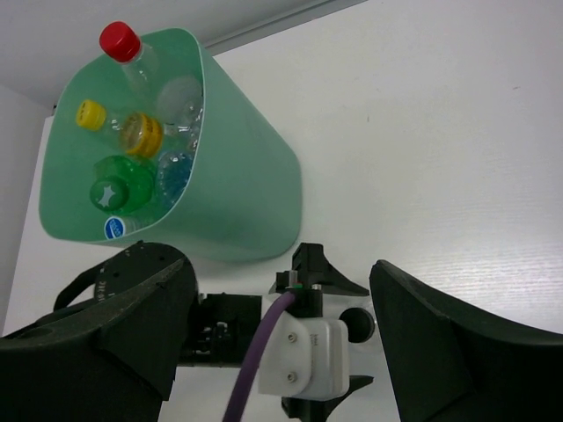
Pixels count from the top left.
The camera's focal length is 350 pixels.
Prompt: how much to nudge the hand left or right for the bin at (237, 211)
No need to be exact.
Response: Approximately 5 cm to the left.

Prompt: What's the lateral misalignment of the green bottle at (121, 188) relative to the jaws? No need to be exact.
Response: 15 cm to the left or so.

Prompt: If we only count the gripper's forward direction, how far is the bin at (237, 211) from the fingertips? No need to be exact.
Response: Around 15 cm to go.

